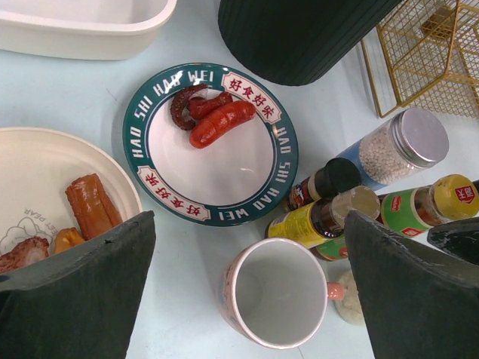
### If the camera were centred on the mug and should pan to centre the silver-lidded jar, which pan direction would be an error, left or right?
Left.

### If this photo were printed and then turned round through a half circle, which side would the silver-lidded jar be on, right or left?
Left.

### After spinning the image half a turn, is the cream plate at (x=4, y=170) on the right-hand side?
Yes.

